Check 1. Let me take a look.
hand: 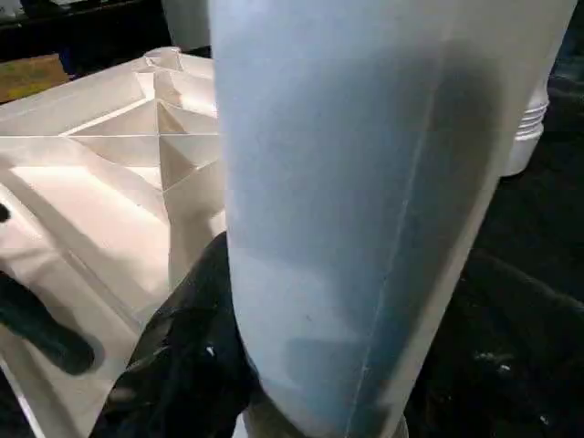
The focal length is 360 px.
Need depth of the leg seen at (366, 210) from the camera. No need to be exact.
5 centimeters.
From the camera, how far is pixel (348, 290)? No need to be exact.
5 centimeters.
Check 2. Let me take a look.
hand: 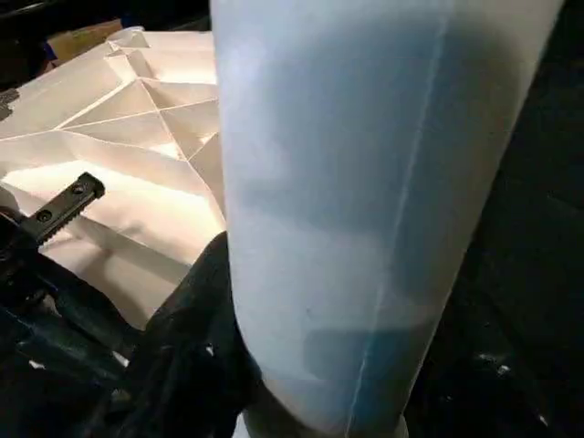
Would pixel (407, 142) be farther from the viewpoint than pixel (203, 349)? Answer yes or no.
No.
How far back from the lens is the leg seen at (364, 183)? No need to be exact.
5 centimeters.
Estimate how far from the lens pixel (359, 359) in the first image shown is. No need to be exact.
6 centimeters.
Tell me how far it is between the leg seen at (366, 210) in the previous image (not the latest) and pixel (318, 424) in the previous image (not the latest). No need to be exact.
5 centimeters.
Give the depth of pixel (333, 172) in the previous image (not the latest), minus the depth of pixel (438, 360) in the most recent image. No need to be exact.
-2 centimeters.
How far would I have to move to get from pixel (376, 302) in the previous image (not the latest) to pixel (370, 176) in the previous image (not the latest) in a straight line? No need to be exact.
2 centimeters.
